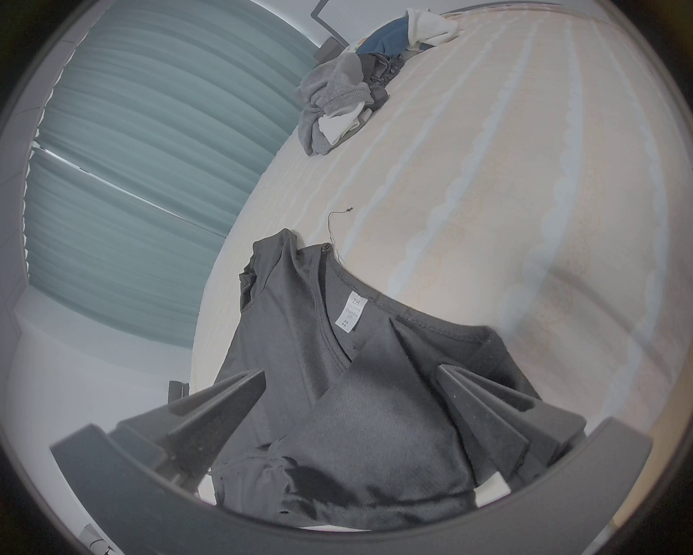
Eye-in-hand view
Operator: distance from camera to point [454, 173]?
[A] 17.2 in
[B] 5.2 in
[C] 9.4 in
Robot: B
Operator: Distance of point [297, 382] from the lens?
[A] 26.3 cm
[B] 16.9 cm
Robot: B
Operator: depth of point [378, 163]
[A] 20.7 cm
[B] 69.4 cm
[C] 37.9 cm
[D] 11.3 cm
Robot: A
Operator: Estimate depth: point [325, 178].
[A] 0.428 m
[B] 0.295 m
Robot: B
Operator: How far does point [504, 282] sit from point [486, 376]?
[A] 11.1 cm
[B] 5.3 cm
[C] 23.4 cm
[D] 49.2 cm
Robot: B
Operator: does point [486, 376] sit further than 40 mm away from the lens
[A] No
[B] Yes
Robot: B
